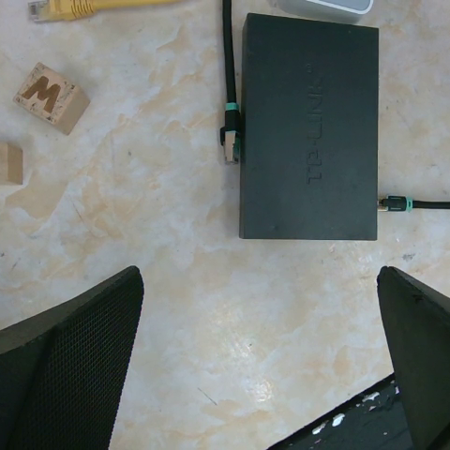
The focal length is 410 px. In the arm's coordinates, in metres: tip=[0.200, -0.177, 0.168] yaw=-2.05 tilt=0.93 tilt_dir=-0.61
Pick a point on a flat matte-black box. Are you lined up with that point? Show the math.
Flat matte-black box: at (309, 127)
Spot straight below the gripper: (223, 262)
Offset right in the picture ≈ 0.058 m
Offset up in the picture ≈ 0.097 m
Picture right, in the arm's axes = (cos(yaw), sin(yaw)) = (cos(-2.05), sin(-2.05)) = (-0.461, -0.887)
Picture up, in the arm's axes = (-sin(yaw), cos(yaw)) = (0.887, -0.461)
Move = offset right × picture right + offset up × picture up = 0.058 × (-0.461, -0.887) + 0.097 × (0.887, -0.461) = (0.059, -0.096) m
Goal = tip + move = (0.200, -0.177) + (0.059, -0.096) = (0.259, -0.273) m
Distance to move = √(0.059² + (-0.096)²) = 0.113 m
Lined up (within 0.02 m)? 0.113 ≥ 0.02, so no
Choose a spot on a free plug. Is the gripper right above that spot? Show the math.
Free plug: at (231, 141)
Spot straight below the gripper: (223, 262)
Offset right in the picture ≈ 0.003 m
Offset up in the picture ≈ 0.087 m
Picture right, in the arm's axes = (cos(yaw), sin(yaw)) = (cos(-2.05), sin(-2.05)) = (-0.461, -0.887)
Picture up, in the arm's axes = (-sin(yaw), cos(yaw)) = (0.887, -0.461)
Move = offset right × picture right + offset up × picture up = 0.003 × (-0.461, -0.887) + 0.087 × (0.887, -0.461) = (0.076, -0.043) m
Goal = tip + move = (0.200, -0.177) + (0.076, -0.043) = (0.276, -0.220) m
Distance to move = √(0.076² + (-0.043)²) = 0.087 m
Lined up (within 0.02 m)? 0.087 ≥ 0.02, so no
